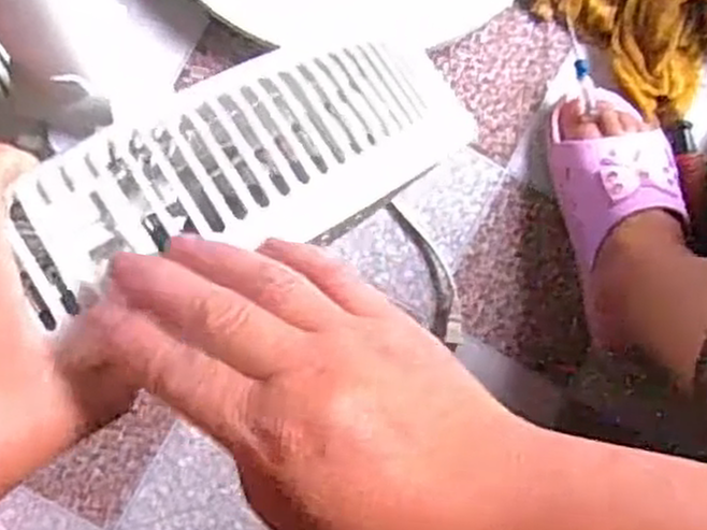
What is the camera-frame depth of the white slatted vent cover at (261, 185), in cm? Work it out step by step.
Edges: (17, 266), (443, 81)
Physical size across the line of sight ≈ 18.8 cm
Size in pixels = √((443 − 17)² + (266 − 81)²) = 464 px
Focal length ≈ 830 px
Depth = focal length × physical size / size in pixels = 830 × 18.8 / 464 = 33.6 cm
